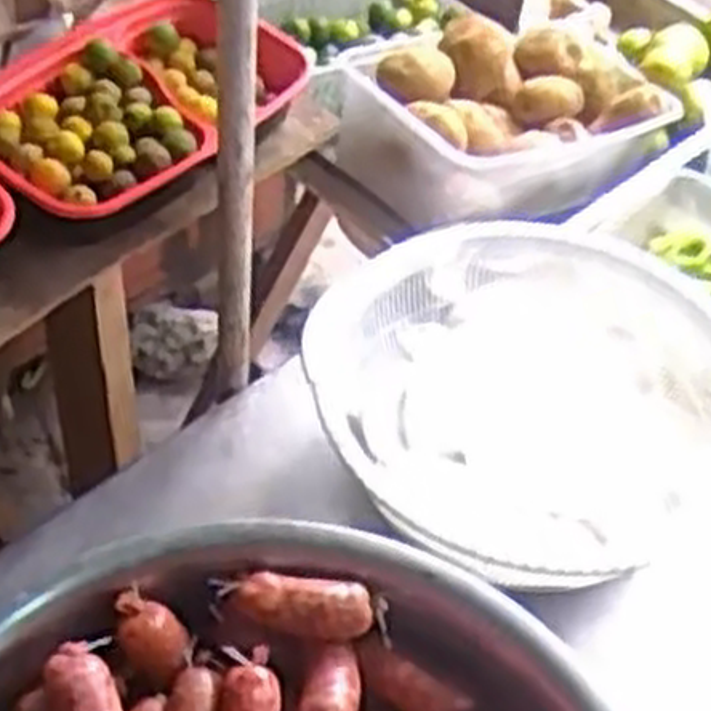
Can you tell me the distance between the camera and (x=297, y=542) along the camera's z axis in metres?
0.664

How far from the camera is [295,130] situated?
2.763 ft

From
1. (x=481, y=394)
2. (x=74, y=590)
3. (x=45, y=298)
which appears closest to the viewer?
(x=74, y=590)

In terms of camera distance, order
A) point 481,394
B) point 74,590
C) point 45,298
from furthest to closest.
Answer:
point 481,394 → point 45,298 → point 74,590

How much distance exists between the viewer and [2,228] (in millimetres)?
722

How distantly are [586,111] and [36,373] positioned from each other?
3.358ft

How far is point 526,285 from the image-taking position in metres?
0.889

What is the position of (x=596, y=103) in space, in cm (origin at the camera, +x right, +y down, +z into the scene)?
(18.5, -19.4, 102.3)

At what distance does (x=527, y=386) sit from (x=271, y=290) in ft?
2.374

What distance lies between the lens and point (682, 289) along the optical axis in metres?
0.853

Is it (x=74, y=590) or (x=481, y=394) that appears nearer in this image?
(x=74, y=590)

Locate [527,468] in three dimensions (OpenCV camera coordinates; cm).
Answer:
(10.6, 7.1, 80.0)

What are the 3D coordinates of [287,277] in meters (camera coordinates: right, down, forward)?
(-0.083, -0.093, 1.550)

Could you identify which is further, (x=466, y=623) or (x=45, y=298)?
(x=45, y=298)

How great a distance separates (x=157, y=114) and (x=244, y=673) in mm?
350

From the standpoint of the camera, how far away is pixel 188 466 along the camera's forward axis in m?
0.837

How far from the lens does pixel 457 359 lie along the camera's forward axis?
855 millimetres

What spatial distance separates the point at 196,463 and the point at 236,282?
125mm

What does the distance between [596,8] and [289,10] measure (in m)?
0.278

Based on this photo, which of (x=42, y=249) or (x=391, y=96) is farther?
(x=391, y=96)

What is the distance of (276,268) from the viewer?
1.527 metres

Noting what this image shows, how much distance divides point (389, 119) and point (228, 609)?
0.404 metres

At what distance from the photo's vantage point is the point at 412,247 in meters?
0.864
